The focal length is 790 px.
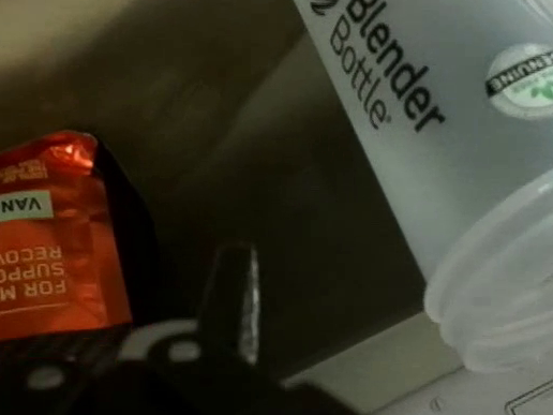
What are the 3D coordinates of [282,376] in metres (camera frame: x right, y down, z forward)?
(0.004, 0.096, 0.445)

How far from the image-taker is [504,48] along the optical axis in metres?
0.21

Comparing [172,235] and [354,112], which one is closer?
[354,112]

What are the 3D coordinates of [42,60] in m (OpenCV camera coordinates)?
(-0.095, -0.060, 0.326)

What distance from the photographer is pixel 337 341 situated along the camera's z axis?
1.448 ft

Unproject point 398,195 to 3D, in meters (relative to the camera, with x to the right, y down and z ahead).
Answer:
(0.035, -0.003, 0.225)

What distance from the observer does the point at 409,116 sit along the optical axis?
21.9cm

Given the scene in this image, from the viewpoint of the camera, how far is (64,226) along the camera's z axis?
338 mm

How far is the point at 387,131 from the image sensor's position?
8.98 inches

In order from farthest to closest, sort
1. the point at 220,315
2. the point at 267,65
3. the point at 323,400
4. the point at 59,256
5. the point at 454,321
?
the point at 267,65
the point at 59,256
the point at 454,321
the point at 220,315
the point at 323,400

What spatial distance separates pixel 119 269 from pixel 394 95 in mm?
156

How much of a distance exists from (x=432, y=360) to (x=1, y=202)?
23.2 centimetres

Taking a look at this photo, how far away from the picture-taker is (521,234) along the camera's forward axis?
0.611 ft

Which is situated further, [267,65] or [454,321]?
[267,65]

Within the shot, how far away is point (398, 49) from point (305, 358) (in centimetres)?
25.4

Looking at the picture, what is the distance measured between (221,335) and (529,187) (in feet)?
0.31

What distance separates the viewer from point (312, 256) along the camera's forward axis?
462mm

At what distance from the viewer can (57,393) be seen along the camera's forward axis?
107mm

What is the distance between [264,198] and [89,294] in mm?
170

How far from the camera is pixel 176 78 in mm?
363

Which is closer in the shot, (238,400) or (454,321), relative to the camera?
(238,400)

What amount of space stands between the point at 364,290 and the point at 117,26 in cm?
20.7

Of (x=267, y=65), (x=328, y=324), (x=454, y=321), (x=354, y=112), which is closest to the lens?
(x=454, y=321)
